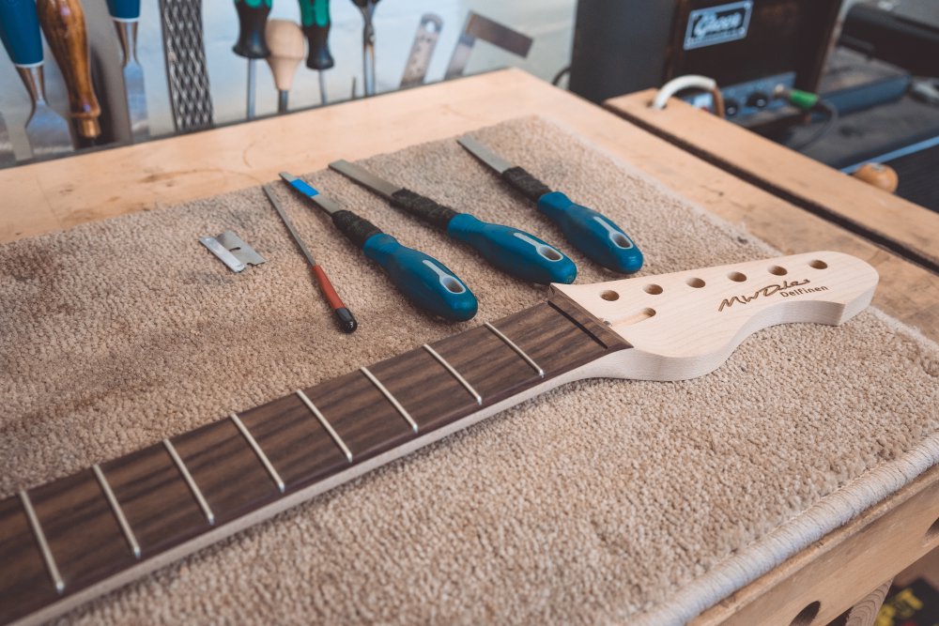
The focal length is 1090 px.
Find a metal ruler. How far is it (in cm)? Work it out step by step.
Pixel: (422, 50)
Edge pixels: (408, 86), (435, 14)
Span in pixels = sqrt((435 - 408)^2 + (86 - 14)^2) = 77 px
Physical span ≈ 7.2 cm
Distance from the camera = focal length * physical span / span in pixels = 1090 * 7.2 / 77 = 101.9 cm
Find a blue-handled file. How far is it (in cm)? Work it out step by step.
Pixel: (566, 214)
Edge pixels: (461, 137), (639, 267)
Span in pixels = sqrt((639 - 461)^2 + (267 - 137)^2) = 220 px
Physical span ≈ 13.3 cm
Distance from the camera = focal length * physical span / span in pixels = 1090 * 13.3 / 220 = 65.9 cm
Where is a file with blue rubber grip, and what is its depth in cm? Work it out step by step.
Pixel: (474, 232)
Edge pixels: (330, 164), (576, 277)
Span in pixels = sqrt((576 - 330)^2 + (277 - 164)^2) = 271 px
Physical span ≈ 15.9 cm
Distance from the camera = focal length * physical span / span in pixels = 1090 * 15.9 / 271 = 64.0 cm
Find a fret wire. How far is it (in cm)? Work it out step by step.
Pixel: (42, 542)
Edge pixels: (22, 491), (61, 592)
Span in pixels = sqrt((61 - 22)^2 + (592 - 491)^2) = 108 px
Physical span ≈ 4.6 cm
Distance from the camera = focal length * physical span / span in pixels = 1090 * 4.6 / 108 = 46.4 cm
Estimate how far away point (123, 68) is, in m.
0.774
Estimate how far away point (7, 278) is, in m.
0.619
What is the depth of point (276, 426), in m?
0.515
